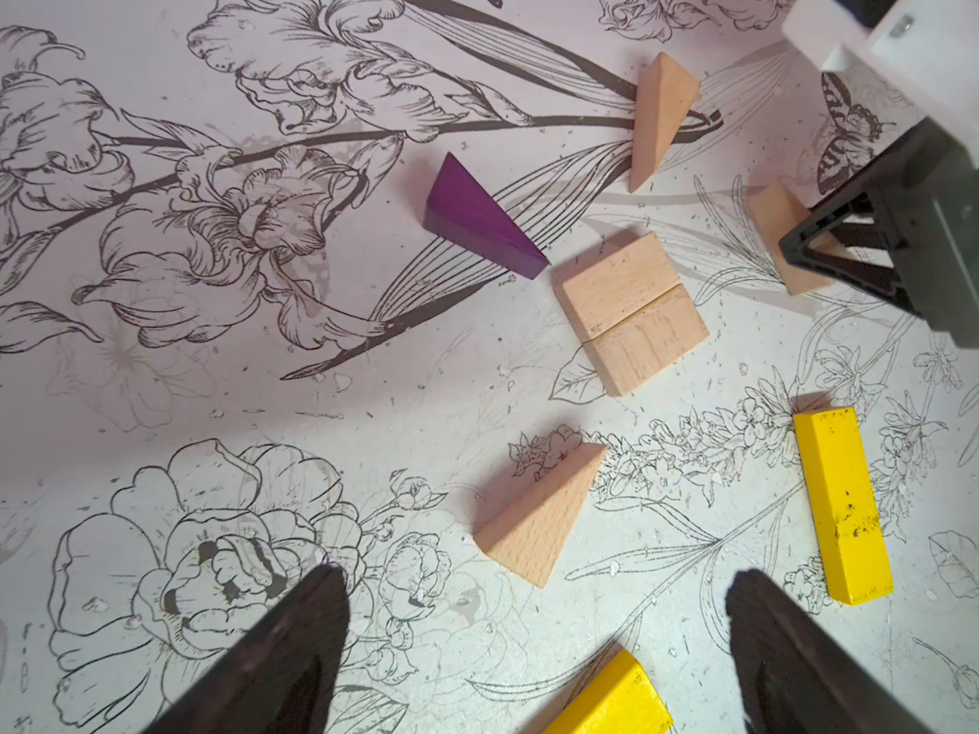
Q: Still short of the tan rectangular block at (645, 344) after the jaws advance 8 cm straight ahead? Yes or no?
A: Yes
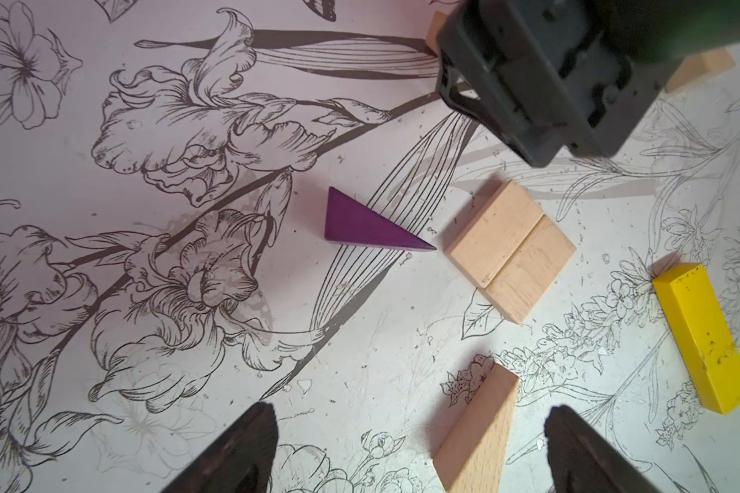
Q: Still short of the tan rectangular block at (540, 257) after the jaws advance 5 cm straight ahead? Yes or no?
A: Yes
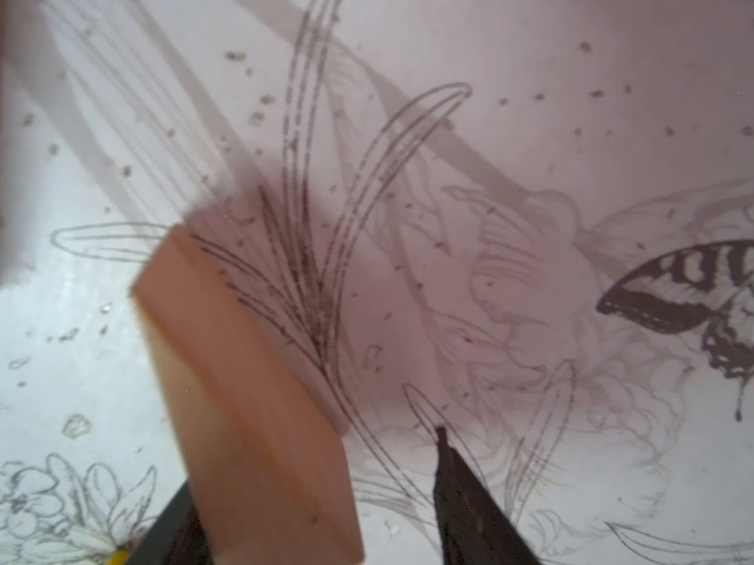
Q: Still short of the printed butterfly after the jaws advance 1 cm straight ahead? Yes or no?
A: Yes
